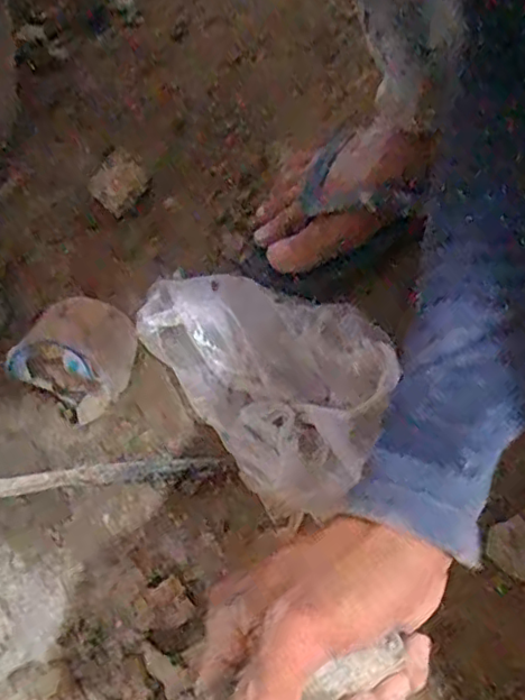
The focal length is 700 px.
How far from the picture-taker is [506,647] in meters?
0.461

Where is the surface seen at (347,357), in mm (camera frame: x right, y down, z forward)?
(65, 6, 536)

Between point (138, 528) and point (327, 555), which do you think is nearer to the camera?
point (327, 555)

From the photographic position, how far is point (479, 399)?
0.308 m

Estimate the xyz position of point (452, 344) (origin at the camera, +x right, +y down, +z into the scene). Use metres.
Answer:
(0.086, -0.002, 0.316)

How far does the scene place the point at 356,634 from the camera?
26.6 centimetres

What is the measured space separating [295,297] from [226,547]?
0.651ft

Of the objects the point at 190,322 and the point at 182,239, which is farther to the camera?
the point at 182,239

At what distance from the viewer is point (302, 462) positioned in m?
0.511

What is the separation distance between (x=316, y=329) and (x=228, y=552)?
0.592 ft

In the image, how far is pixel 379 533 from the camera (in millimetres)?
286

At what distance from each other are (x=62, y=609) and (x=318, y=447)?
0.697 feet

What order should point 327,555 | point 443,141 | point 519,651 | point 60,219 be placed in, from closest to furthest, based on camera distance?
point 327,555
point 519,651
point 443,141
point 60,219

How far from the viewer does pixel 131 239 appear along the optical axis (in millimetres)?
617

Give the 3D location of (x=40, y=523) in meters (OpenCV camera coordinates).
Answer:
(-0.157, 0.123, 0.495)

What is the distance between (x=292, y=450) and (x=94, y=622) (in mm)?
182

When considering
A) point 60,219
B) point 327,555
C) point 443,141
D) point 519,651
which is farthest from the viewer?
point 60,219

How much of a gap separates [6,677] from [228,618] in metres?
0.231

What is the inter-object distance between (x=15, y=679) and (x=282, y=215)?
1.305 ft

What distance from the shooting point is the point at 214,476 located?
1.681ft

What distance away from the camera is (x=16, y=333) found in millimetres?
567

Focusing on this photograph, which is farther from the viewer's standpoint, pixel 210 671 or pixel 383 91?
pixel 383 91

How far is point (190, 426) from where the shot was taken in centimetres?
53.4
